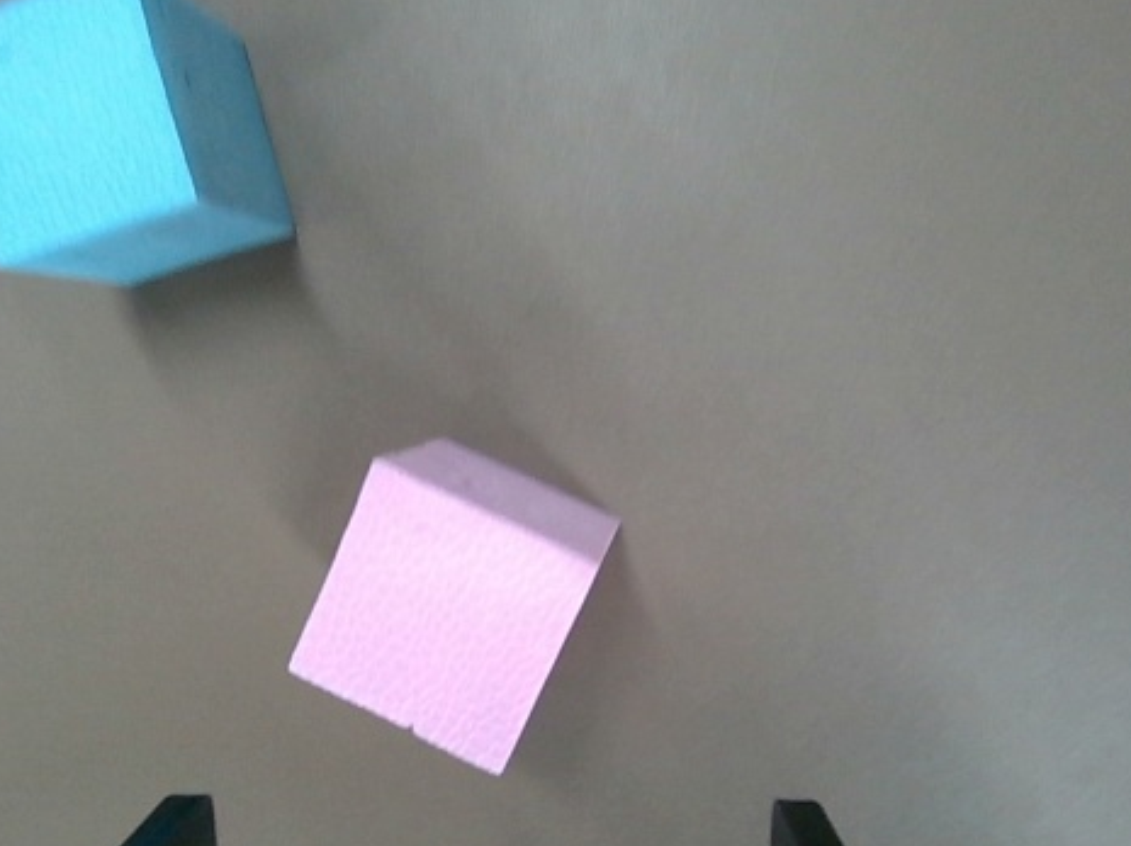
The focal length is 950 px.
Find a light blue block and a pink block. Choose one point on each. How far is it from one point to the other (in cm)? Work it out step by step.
Light blue block: pixel (110, 122), depth ~ 22.8 cm
Pink block: pixel (453, 604), depth ~ 23.1 cm
Gap in the image plane ~ 14.4 cm
Depth gap = 23.1 - 22.8 = 0.3 cm
Total distance = sqrt(gap in the image plane**2 + depth gap**2) = sqrt(14.4**2 + 0.3**2) = 14.4 cm
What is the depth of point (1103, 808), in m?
0.277
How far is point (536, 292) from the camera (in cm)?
27.9
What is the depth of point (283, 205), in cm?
28.2
